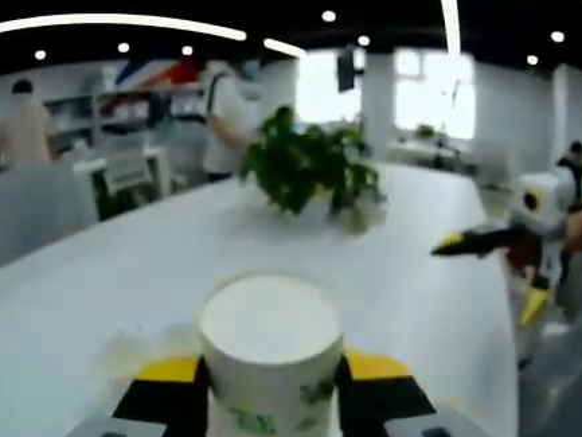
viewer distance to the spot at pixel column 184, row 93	509.4 centimeters
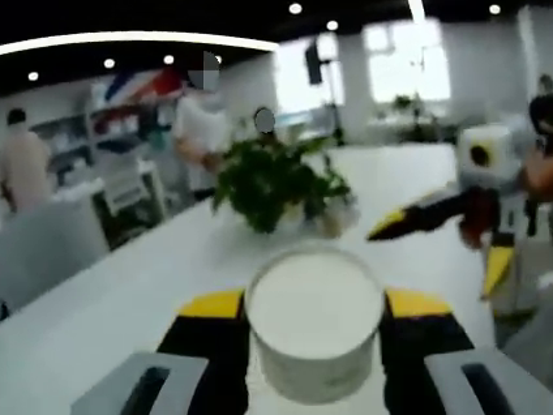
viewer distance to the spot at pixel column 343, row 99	521.3 centimeters
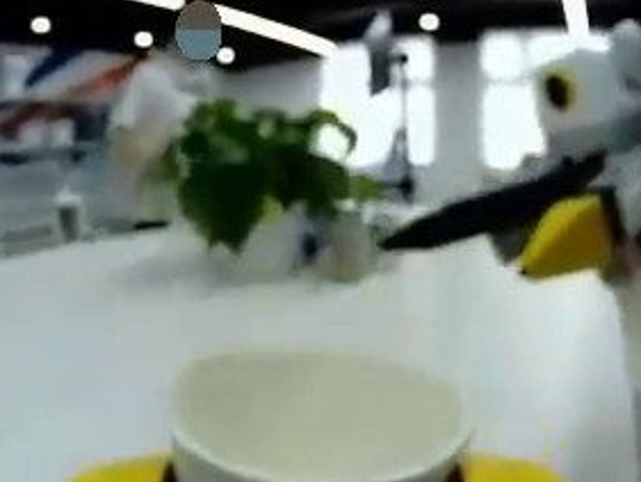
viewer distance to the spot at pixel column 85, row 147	501.3 centimeters
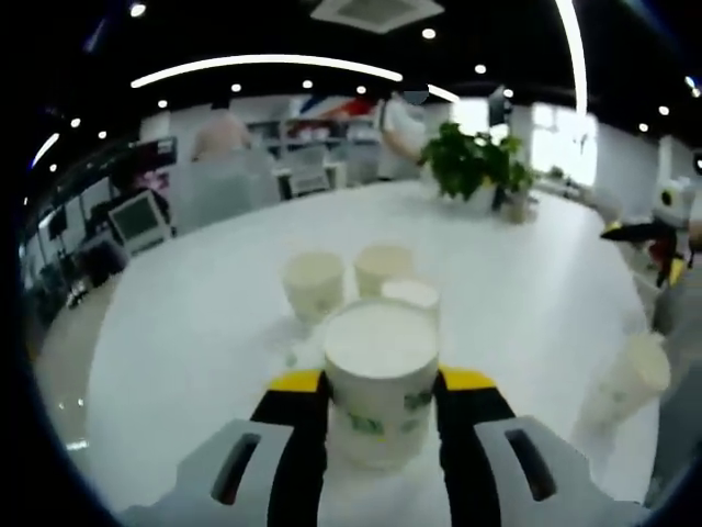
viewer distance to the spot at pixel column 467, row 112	444.6 centimeters
